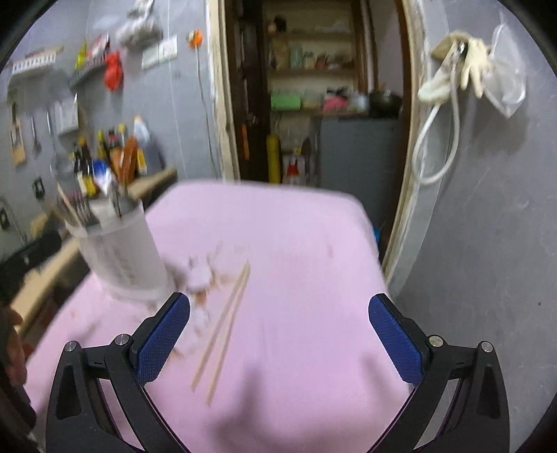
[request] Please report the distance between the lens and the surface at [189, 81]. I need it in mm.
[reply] 580 mm.
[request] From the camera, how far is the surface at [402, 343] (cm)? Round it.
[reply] 7 cm.
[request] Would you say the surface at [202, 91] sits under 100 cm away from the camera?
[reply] Yep.
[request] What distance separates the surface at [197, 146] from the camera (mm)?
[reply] 731 mm.
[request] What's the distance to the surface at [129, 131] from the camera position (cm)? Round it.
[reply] 70 cm.
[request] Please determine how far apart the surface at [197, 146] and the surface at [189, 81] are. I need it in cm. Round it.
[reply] 26 cm.
